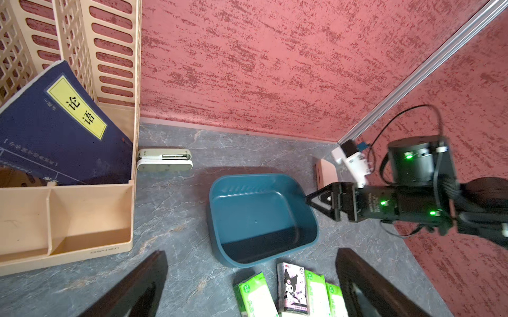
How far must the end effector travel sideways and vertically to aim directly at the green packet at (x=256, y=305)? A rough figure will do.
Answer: In the wrist camera view, aligning the jaws with the green packet at (x=256, y=305) takes a move of 0 inches to the right and 10 inches down.
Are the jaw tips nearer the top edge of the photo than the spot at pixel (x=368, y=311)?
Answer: Yes.
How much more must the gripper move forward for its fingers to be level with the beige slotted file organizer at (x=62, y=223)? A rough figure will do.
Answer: To be level with the beige slotted file organizer at (x=62, y=223), the gripper must still advance 4 inches.
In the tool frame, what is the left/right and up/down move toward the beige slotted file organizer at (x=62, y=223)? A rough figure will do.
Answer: In the end effector's frame, pointing the fingers straight at the beige slotted file organizer at (x=62, y=223) calls for a shift of 10 inches to the left and 4 inches down.
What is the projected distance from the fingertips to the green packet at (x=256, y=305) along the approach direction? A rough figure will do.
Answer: In the gripper's forward direction, the gap from the tips to the green packet at (x=256, y=305) measures 4 inches.
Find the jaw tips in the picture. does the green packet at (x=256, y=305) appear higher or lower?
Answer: The green packet at (x=256, y=305) is lower in the picture.
